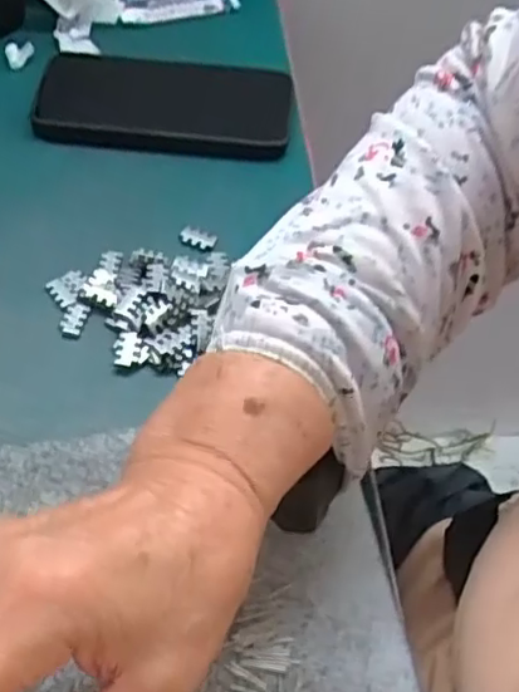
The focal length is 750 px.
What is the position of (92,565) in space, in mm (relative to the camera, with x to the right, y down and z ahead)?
(-45, 59, 193)

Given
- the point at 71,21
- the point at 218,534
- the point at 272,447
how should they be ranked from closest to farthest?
the point at 218,534
the point at 272,447
the point at 71,21

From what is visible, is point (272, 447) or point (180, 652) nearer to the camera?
point (180, 652)

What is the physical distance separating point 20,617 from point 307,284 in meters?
0.153

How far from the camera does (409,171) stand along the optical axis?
296mm

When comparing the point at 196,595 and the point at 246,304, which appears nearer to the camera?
the point at 196,595

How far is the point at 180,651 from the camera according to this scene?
206 millimetres

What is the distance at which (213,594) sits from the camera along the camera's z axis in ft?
0.702

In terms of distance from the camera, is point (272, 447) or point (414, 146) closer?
point (272, 447)

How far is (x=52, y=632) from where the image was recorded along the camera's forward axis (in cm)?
18.1

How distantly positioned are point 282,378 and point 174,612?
0.289 feet

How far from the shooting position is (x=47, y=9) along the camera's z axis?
0.579m

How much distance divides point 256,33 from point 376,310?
38.8 centimetres

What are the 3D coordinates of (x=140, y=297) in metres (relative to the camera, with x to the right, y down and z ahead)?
(-0.066, -0.025, 0.414)

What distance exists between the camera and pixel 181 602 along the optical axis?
208 millimetres

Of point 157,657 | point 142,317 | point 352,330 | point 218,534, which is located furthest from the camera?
point 142,317

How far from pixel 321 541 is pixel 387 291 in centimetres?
11.8

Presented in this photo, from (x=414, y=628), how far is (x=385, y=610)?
4.9 centimetres

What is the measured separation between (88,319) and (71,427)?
0.067 meters

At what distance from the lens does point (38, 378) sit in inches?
15.34

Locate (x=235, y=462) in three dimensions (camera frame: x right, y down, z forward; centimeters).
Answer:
(-0.8, 3.8, 24.2)

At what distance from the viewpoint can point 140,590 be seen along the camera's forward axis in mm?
199

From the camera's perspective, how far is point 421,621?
0.360 m
